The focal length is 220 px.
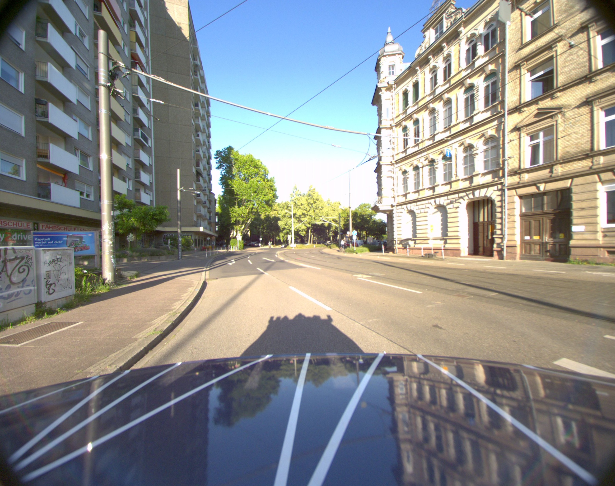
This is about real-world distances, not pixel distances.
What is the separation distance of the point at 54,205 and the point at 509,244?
29000 mm

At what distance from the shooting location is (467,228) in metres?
16.2

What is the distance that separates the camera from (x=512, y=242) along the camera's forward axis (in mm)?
13186

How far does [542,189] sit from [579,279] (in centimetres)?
639

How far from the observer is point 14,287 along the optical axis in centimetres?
395

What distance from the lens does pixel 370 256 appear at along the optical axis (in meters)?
21.7

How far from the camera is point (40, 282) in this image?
442cm

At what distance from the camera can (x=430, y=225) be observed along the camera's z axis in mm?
16631

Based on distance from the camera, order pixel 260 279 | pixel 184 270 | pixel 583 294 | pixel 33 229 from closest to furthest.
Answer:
pixel 583 294 < pixel 260 279 < pixel 184 270 < pixel 33 229

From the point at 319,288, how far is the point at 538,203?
628 inches

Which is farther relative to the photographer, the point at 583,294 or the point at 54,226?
the point at 54,226

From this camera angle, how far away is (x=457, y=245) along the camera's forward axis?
16207mm

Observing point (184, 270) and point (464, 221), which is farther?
point (464, 221)

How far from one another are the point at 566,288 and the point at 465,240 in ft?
33.6

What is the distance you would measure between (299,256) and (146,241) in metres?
26.9

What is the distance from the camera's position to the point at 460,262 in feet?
48.5

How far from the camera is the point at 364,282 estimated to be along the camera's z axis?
8306 mm

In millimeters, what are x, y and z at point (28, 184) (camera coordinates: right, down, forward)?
(-18033, -3889, 13880)

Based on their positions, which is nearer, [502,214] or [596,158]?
[596,158]

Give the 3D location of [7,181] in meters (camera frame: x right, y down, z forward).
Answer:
(-17.68, -3.76, 12.70)

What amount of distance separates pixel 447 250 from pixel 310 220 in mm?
44980

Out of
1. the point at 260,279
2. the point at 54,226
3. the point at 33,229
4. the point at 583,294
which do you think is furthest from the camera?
the point at 54,226

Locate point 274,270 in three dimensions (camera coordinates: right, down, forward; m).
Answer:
(-2.04, 1.49, 12.91)
